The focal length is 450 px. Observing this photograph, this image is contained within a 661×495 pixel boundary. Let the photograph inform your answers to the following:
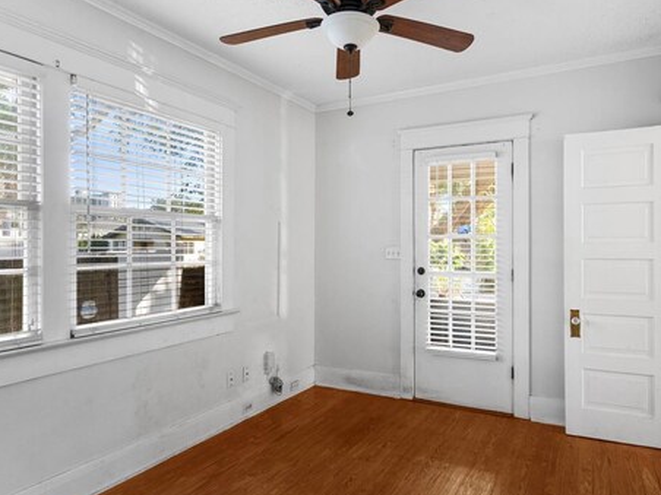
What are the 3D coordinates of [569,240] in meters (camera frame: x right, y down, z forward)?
(1.72, -0.05, 3.09)

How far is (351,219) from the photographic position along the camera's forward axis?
4261 mm

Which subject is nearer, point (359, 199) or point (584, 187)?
point (584, 187)

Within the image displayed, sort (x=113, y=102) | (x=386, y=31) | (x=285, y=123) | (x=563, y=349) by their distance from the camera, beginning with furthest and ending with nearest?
(x=285, y=123) → (x=563, y=349) → (x=113, y=102) → (x=386, y=31)

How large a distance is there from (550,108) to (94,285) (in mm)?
3364

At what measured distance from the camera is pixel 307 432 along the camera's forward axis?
3275 millimetres

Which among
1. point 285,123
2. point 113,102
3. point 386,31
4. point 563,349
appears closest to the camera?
point 386,31

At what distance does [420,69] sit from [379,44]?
550mm

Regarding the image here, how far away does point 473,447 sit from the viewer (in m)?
2.96

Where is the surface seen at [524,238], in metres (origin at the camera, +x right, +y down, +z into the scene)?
(1.53, -0.07, 3.42)

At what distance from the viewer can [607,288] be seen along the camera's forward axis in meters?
2.96

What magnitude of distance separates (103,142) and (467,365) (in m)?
3.07

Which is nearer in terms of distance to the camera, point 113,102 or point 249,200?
point 113,102

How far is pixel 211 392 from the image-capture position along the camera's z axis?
3.30 meters

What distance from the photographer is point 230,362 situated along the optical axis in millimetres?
3464

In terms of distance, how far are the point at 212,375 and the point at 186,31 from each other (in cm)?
234

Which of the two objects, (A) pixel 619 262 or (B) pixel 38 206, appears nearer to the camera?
(B) pixel 38 206

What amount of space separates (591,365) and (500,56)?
2.31 metres

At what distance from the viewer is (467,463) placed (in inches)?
108

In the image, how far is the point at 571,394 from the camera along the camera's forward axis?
3.09 metres

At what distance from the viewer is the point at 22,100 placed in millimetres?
2316

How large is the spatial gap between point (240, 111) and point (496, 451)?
121 inches

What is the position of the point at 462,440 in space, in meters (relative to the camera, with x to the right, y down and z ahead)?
(0.93, 1.35, 3.08)
